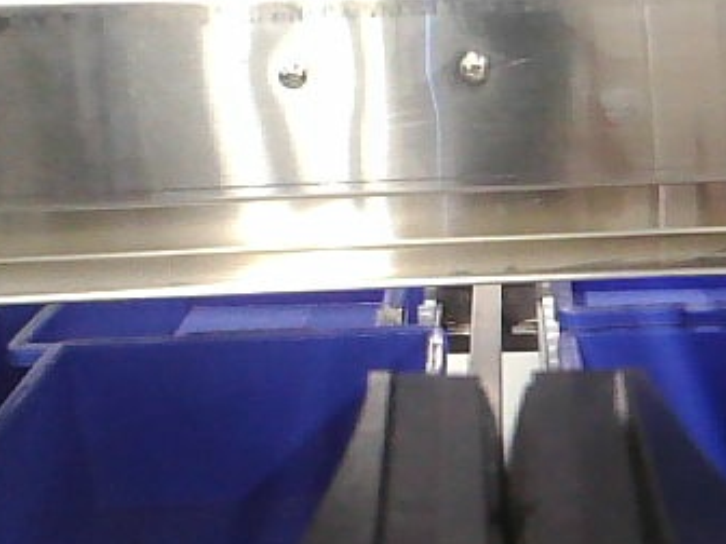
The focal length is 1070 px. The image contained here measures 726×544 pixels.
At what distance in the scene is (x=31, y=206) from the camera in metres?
0.329

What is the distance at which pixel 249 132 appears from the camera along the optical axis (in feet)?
1.046

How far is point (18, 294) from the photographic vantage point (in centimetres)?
34.8

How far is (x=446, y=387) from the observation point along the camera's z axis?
111 mm

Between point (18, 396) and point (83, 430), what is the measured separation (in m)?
0.074

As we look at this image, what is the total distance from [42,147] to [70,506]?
700 millimetres

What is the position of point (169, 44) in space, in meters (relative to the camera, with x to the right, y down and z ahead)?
(-0.055, -0.065, 0.308)

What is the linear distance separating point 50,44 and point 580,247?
164mm

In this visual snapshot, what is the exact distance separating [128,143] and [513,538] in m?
0.251

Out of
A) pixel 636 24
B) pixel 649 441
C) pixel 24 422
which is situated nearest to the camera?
pixel 649 441

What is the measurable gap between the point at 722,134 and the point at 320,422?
2.249 feet

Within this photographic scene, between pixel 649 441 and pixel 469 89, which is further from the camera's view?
pixel 469 89

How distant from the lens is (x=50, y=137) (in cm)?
32.0

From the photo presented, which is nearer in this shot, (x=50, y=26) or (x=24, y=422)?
(x=50, y=26)

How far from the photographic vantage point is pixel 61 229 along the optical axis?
33.2 centimetres

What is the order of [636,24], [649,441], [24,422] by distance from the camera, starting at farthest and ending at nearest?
[24,422] > [636,24] > [649,441]

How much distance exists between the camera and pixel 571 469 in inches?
3.72

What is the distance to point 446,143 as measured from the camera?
0.314 meters

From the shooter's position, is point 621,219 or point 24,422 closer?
point 621,219

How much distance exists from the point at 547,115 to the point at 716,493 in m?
0.229

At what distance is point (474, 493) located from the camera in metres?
0.094

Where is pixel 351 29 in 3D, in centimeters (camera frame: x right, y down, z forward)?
(-0.4, -7.0, 30.4)

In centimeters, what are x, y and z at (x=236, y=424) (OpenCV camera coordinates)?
(-10.6, 12.8, 95.1)
